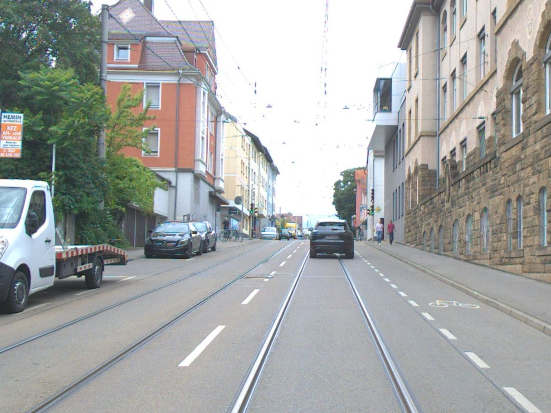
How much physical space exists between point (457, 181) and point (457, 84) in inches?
307

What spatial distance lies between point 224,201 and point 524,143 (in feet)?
151

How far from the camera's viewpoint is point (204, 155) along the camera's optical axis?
181 ft

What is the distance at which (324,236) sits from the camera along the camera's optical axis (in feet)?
103

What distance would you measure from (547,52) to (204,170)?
37.9 metres

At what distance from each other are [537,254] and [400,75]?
3831 centimetres

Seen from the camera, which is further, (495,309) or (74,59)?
(74,59)

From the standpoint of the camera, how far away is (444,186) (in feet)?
112

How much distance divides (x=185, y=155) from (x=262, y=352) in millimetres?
43894

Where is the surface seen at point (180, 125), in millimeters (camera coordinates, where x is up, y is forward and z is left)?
(5393, 52152, 6599)

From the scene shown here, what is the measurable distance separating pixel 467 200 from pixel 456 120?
9.22 m

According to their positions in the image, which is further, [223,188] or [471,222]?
[223,188]

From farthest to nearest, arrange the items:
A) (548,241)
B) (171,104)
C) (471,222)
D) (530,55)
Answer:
(171,104) → (471,222) → (530,55) → (548,241)

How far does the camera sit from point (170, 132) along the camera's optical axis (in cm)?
5215

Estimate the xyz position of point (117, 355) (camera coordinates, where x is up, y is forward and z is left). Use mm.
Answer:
(-1625, 8559, 1804)

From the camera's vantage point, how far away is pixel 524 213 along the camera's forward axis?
2042 cm

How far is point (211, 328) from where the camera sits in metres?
10.7

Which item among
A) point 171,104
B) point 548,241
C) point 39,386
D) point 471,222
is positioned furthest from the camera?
point 171,104

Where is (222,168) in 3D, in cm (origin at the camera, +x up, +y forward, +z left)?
(315, 6538, 458)

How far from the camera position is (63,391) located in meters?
6.86

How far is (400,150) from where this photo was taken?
54.6 meters

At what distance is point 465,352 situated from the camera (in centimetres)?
897

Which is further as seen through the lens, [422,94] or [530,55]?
[422,94]
